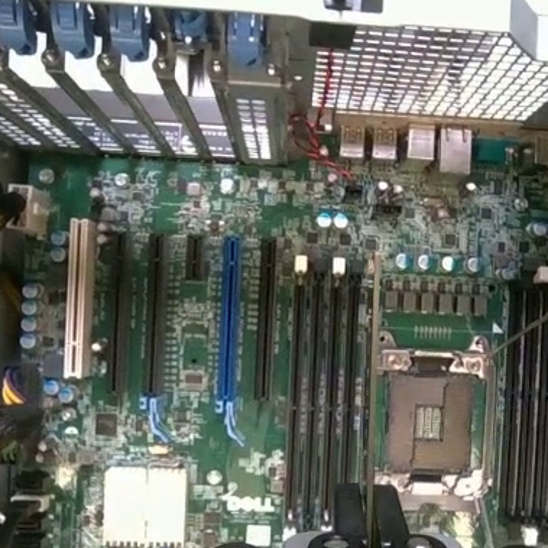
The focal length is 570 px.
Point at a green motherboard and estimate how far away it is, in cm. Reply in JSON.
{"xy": [250, 284], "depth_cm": 32.4}
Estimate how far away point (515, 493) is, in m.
0.33
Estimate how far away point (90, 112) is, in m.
0.25
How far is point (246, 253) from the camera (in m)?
0.32
